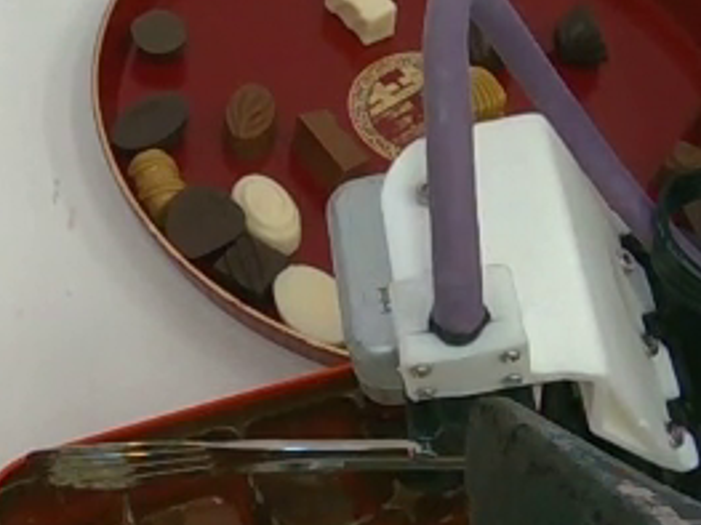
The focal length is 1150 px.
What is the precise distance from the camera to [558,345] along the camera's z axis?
211 mm

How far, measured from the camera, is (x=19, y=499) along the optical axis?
37.0cm

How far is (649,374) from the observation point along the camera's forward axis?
0.796 ft

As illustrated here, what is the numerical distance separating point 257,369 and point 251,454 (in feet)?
0.25

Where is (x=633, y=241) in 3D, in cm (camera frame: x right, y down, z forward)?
(5.9, -0.4, 26.4)

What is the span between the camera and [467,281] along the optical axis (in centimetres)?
20.3

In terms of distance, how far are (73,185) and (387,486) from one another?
0.19m

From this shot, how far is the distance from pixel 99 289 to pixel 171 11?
0.15 m

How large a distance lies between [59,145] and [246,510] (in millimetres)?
197

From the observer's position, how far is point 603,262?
23.6 centimetres

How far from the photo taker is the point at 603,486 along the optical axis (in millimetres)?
115

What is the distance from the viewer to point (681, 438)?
0.24m

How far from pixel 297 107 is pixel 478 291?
333 millimetres

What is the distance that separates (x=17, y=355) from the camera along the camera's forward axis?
0.44m

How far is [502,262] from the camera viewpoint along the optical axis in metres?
0.22

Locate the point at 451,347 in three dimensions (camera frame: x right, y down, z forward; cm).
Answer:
(1.7, 1.5, 20.5)

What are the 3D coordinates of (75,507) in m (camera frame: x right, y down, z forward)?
(-0.095, 0.085, 0.386)

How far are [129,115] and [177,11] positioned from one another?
0.253ft
